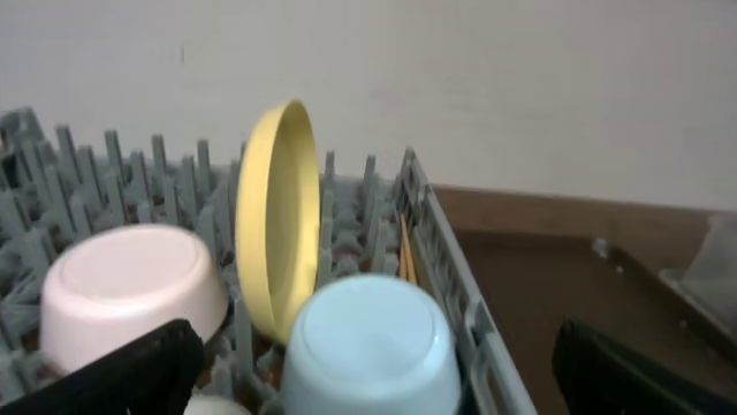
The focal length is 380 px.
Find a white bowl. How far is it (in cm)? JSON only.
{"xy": [134, 280], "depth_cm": 25.7}
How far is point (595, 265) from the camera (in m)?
0.51
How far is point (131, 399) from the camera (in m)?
0.07
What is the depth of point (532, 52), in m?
0.57
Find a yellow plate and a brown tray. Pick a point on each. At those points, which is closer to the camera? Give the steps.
Yellow plate: pixel (278, 208), depth ≈ 32.9 cm
Brown tray: pixel (548, 281), depth ≈ 46.6 cm
Depths: 32.9 < 46.6
Answer: yellow plate
